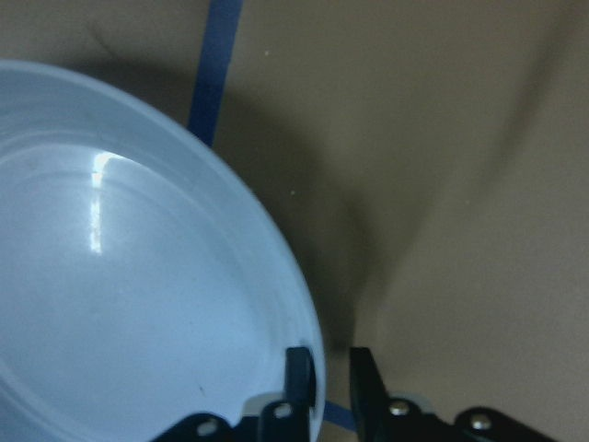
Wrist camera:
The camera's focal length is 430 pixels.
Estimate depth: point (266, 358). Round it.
16 centimeters.
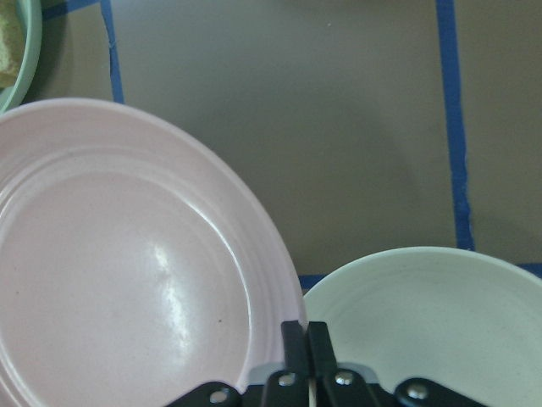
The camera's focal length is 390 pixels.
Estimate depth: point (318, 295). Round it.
25 centimeters.
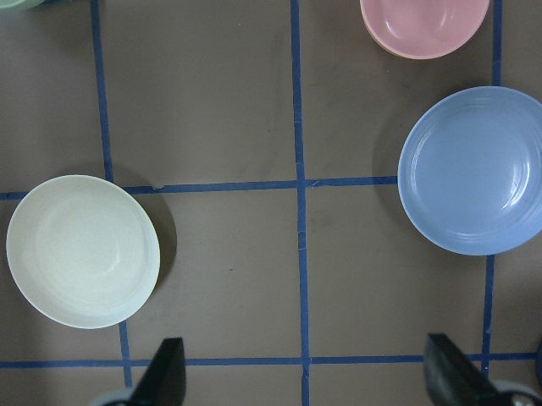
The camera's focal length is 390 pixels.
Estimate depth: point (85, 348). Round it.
54 centimeters.
